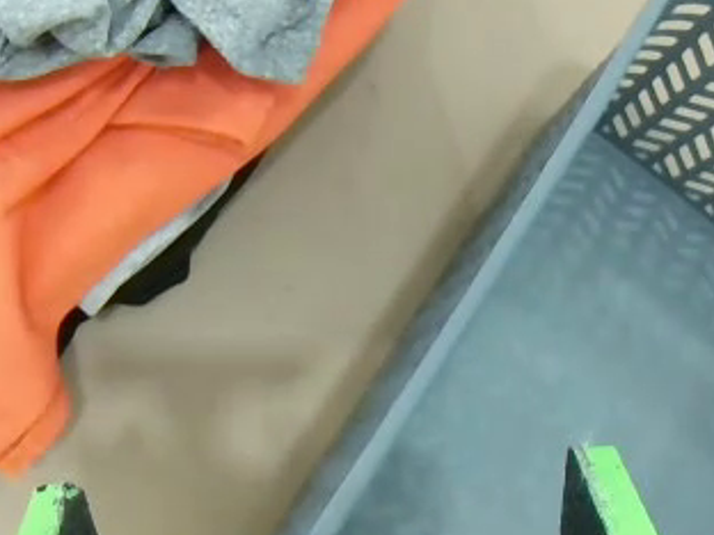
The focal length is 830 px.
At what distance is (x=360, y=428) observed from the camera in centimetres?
27.0

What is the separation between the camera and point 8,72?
229mm

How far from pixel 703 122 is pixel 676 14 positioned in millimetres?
61

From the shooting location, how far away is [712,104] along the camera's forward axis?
316 mm

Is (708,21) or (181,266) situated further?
(181,266)

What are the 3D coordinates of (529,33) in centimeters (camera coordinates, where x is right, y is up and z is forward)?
(8.3, 11.4, 38.7)

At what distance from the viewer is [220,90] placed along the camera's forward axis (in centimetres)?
26.4

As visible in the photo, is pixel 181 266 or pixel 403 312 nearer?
pixel 181 266

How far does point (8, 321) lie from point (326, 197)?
15.0 centimetres

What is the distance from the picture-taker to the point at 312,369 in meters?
0.337

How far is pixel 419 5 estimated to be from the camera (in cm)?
37.8

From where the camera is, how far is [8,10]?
0.706 ft

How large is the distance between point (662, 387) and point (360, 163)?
17.0cm

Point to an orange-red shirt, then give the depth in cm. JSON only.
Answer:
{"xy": [35, 200], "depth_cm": 25.5}

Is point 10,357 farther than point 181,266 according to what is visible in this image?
No

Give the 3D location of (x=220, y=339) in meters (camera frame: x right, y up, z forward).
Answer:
(-0.055, -0.029, 0.332)

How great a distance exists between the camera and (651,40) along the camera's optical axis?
1.004 ft

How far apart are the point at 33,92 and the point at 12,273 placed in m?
0.057
